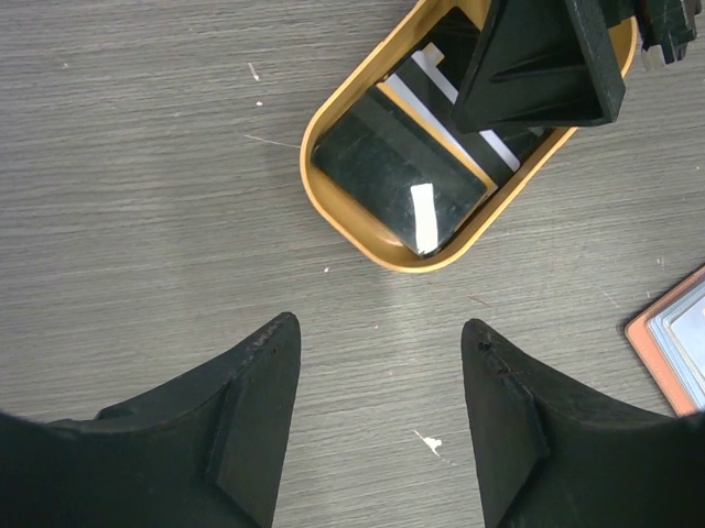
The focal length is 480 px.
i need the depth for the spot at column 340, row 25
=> Roughly 0.271 m.
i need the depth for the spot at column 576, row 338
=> Roughly 0.290 m.
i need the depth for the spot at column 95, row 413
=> Roughly 0.289 m.
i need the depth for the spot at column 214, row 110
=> Roughly 0.274 m.
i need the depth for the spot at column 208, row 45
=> Roughly 0.271 m.
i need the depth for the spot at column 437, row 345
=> Roughly 0.289 m.
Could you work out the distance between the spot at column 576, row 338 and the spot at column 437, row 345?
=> Looks like 0.089 m.
